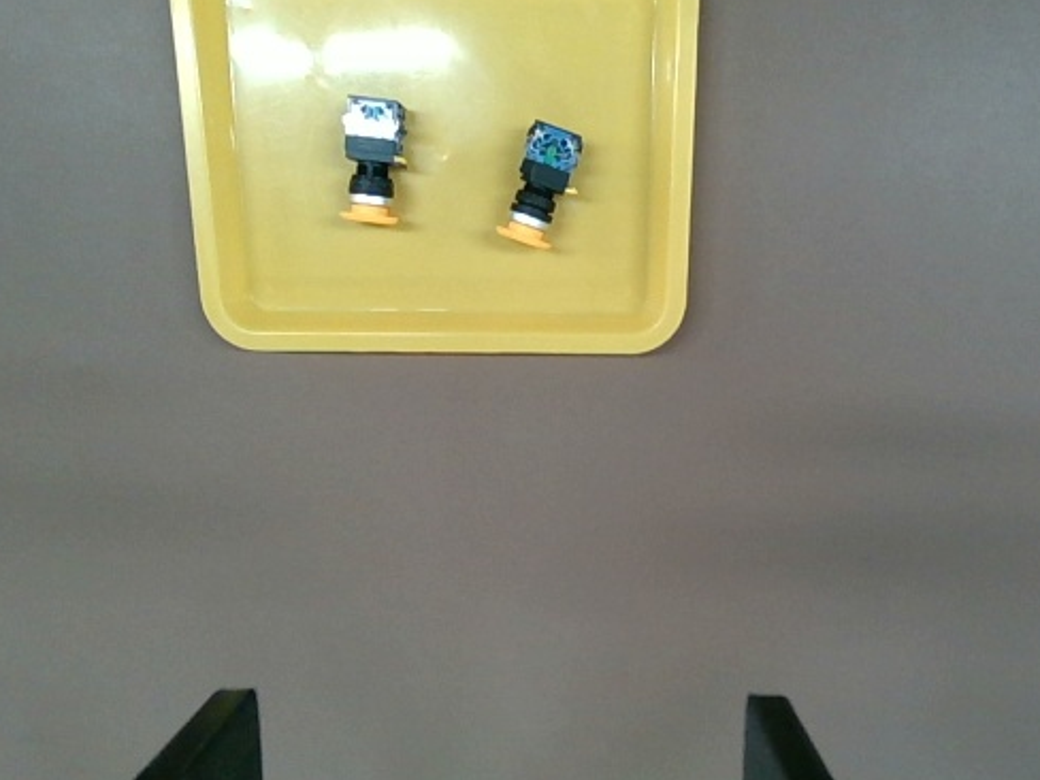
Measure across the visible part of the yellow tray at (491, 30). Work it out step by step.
Actual span ≈ 33.4 cm
Edges: (186, 141), (691, 141)
Span in pixels = 691 − 186 = 505 px
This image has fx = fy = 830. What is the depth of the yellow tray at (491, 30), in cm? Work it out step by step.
Depth = focal length × actual span / span in pixels = 830 × 33.4 / 505 = 54.9 cm
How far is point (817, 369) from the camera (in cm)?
59.6
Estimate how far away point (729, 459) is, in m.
0.614
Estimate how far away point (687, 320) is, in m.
0.590
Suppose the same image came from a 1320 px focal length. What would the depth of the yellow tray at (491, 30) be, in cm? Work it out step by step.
Depth = focal length × actual span / span in pixels = 1320 × 33.4 / 505 = 87.3 cm
